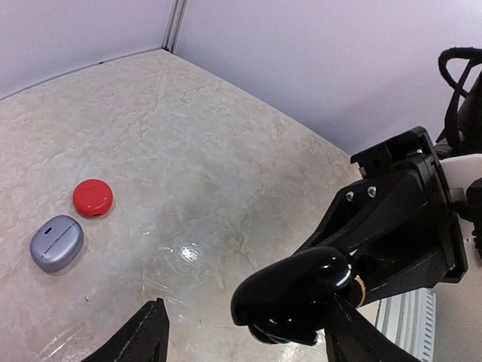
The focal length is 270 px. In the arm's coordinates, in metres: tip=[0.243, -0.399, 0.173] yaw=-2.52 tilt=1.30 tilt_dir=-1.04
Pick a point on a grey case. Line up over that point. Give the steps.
Grey case: at (57, 241)
Where the gripper would land: (245, 313)
Error right in the image ≈ -0.142 m
Error up in the image ≈ 0.081 m
Image right, in the arm's axes = (cos(yaw), sin(yaw)) = (cos(-2.52), sin(-2.52)) = (-0.813, -0.582)
Image up, in the arm's axes = (-sin(yaw), cos(yaw)) = (0.582, -0.813)
Move = error right × image right + error up × image up = -0.142 × (-0.813, -0.582) + 0.081 × (0.582, -0.813) = (0.163, 0.017) m
New position = tip + move = (0.243, -0.399) + (0.163, 0.017) = (0.406, -0.382) m
Length of the move = √(0.163² + 0.017²) = 0.164 m
Lined up before moving (within 0.02 m)? 0.164 ≥ 0.02, so no
